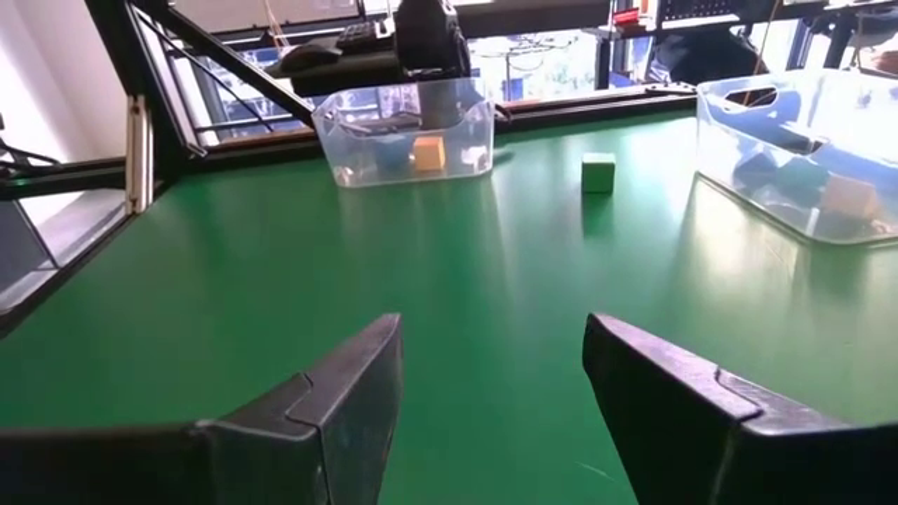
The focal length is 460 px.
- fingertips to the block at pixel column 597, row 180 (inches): 14.8
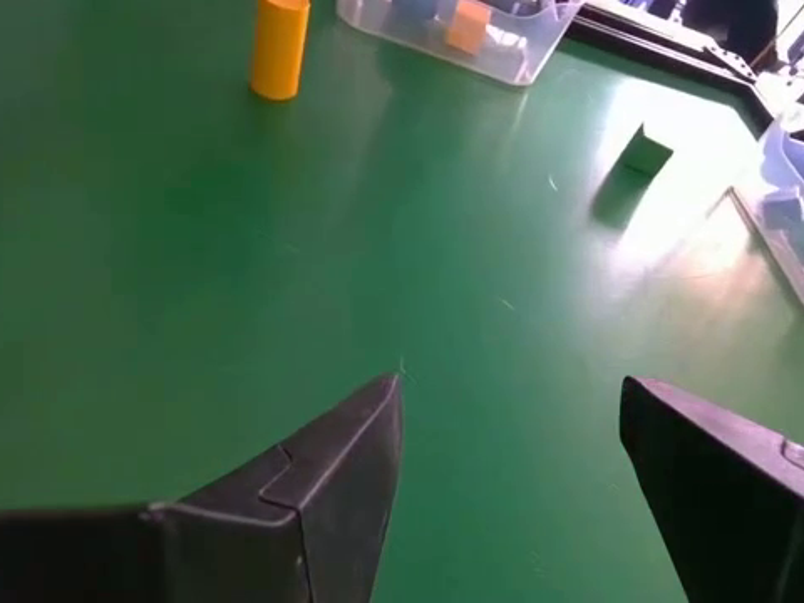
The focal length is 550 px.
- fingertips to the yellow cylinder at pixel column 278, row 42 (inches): 12.2
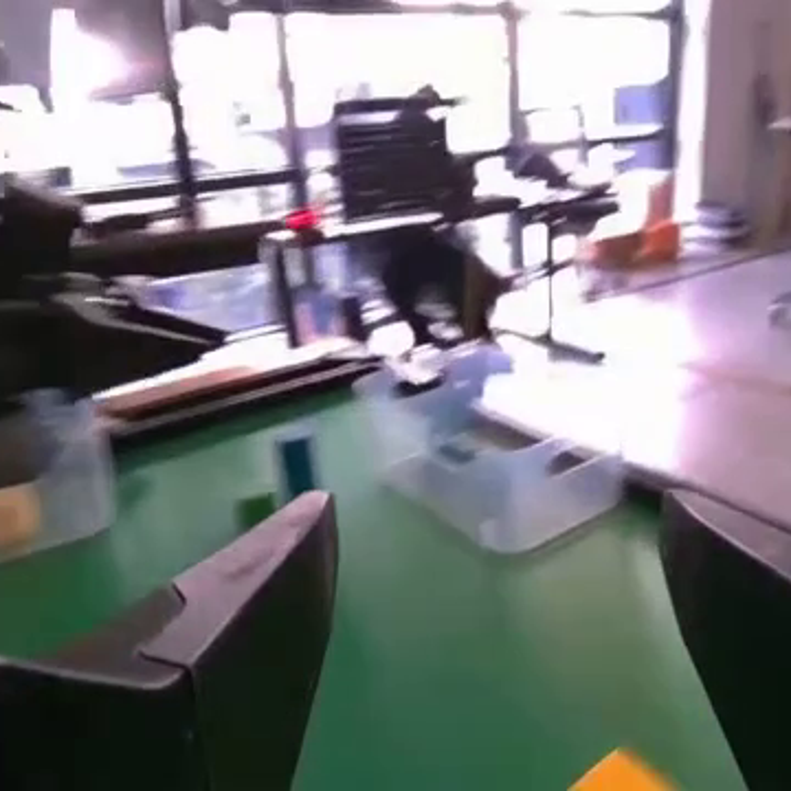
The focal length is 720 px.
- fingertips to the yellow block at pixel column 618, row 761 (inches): 10.7
